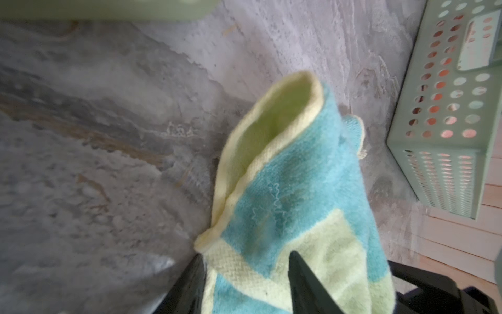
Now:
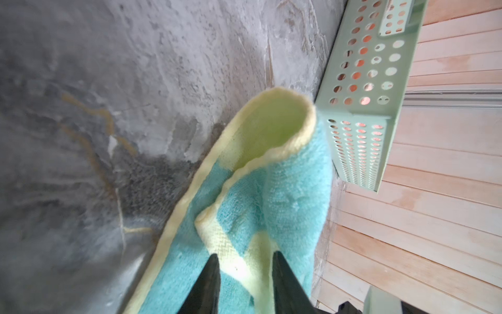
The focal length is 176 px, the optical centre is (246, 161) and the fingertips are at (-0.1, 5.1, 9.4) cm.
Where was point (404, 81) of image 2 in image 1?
[494, 114]
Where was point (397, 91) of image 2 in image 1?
[486, 124]
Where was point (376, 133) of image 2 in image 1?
[464, 162]
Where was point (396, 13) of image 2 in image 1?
[477, 46]
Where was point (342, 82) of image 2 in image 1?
[417, 115]
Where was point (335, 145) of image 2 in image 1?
[413, 171]
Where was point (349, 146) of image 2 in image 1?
[431, 172]
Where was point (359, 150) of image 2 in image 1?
[444, 176]
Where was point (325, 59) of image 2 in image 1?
[396, 94]
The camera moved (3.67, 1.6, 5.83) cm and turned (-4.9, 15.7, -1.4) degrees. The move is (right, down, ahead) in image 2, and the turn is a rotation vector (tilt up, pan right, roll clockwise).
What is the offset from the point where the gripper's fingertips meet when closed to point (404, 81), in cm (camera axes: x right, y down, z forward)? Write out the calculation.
Match in image 1: (494, 114)
Lens distortion: small
With the camera's turn undone = (494, 114) rotated by (4.9, -15.7, 1.4) degrees = (392, 116)
Shift in y = 116 - 81 = 35 px
Pixels from centre = 116 - 161 = -45 px
Depth = (focal length * move down - pixels from centre * move ahead) / shift = (176 * 1.6 - (-45) * 5.83) / 35 = (281.6 - (-262.35)) / 35 = 543.95 / 35 = 15.5 cm
Right of the camera ~ 14.0 cm
Down from the camera ~ -6.6 cm
Offset = (right, down, depth) - fingertips = (14.0, -6.6, 15.5) - (-0.1, 5.1, 9.4) = (14.1, -11.7, 6.1) cm
Between the fingers? no
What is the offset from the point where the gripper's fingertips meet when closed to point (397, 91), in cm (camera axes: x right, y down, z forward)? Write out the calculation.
Match in image 1: (486, 124)
Lens distortion: small
With the camera's turn undone = (486, 124) rotated by (4.9, -15.7, 1.4) degrees = (387, 123)
Shift in y = 123 - 91 = 32 px
Pixels from centre = 123 - 161 = -38 px
Depth = (focal length * move down - pixels from centre * move ahead) / shift = (176 * 1.6 - (-38) * 5.83) / 32 = (281.6 - (-221.54)) / 32 = 503.14 / 32 = 15.7 cm
Right of the camera ~ 13.5 cm
Down from the camera ~ -5.9 cm
Offset = (right, down, depth) - fingertips = (13.5, -5.9, 15.7) - (-0.1, 5.1, 9.4) = (13.6, -11.0, 6.3) cm
Between the fingers? no
